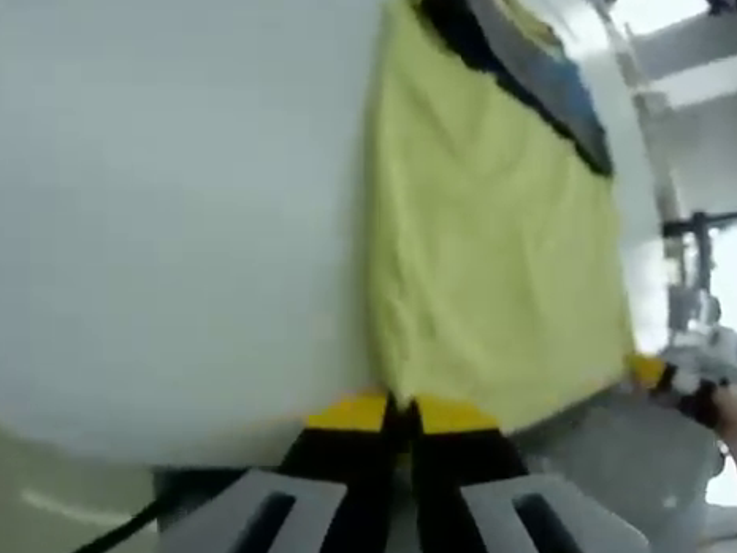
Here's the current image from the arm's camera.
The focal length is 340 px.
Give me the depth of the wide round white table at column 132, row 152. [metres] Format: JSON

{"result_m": 0.087}

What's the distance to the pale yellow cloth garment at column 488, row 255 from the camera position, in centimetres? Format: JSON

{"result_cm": 17.5}

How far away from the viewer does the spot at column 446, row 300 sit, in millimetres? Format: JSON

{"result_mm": 152}

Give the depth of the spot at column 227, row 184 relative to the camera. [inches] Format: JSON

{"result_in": 4.2}

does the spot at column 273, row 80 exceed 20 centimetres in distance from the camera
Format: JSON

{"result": false}

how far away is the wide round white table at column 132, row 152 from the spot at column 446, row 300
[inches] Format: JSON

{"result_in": 5.6}

